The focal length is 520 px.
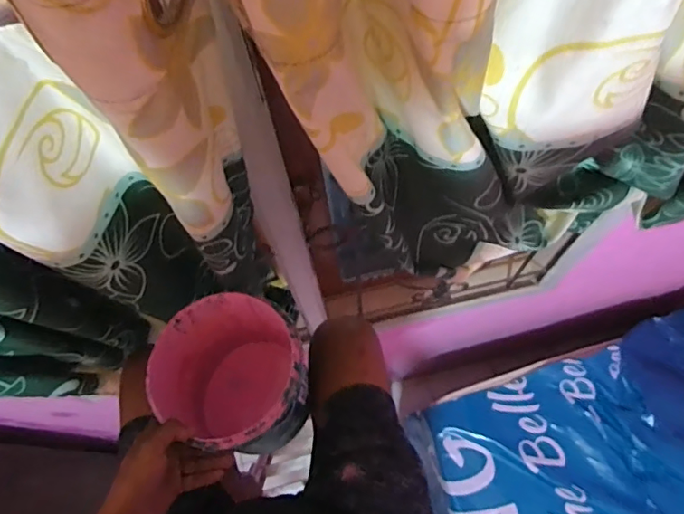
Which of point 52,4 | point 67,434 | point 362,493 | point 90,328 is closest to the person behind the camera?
point 52,4

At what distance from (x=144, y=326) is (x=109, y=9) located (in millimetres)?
575

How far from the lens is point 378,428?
23.98 inches

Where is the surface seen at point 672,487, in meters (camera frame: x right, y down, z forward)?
(1.011, 0.704, 1.591)

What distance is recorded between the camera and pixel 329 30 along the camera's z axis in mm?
262

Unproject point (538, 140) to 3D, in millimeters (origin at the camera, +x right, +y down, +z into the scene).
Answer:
(162, -96, 429)

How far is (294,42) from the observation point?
0.255m

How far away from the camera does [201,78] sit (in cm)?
33.7

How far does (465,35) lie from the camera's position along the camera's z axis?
27.7 cm

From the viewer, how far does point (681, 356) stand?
1780 mm

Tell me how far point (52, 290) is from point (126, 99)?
36.1 centimetres

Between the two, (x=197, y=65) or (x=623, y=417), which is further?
(x=623, y=417)

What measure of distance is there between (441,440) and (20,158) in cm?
156.8

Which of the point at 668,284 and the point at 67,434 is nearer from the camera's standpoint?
the point at 67,434

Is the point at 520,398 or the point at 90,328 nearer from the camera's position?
the point at 90,328

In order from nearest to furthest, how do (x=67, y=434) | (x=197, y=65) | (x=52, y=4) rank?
1. (x=52, y=4)
2. (x=197, y=65)
3. (x=67, y=434)

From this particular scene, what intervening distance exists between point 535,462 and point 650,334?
2.135 ft

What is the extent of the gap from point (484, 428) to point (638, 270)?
0.891 metres

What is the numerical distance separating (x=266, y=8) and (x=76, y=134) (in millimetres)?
226

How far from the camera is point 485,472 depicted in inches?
63.68

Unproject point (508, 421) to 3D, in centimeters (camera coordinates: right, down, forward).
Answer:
(53.4, 52.8, 167.5)

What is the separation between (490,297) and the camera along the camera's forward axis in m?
1.486

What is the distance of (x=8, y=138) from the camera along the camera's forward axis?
0.336 m
